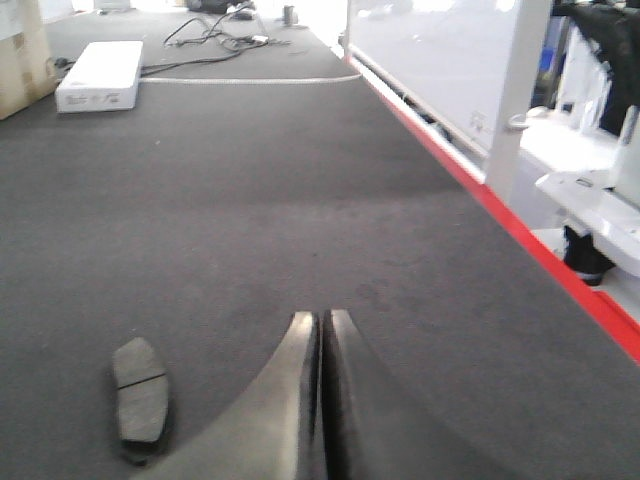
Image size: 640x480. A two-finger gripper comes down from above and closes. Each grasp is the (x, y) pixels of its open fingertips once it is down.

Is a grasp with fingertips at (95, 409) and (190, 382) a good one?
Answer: Yes

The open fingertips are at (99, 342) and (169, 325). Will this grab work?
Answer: No

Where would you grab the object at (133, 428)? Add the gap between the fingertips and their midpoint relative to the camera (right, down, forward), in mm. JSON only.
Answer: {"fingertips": [[102, 407], [183, 384]], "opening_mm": 54, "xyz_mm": [-122, 121, 351]}

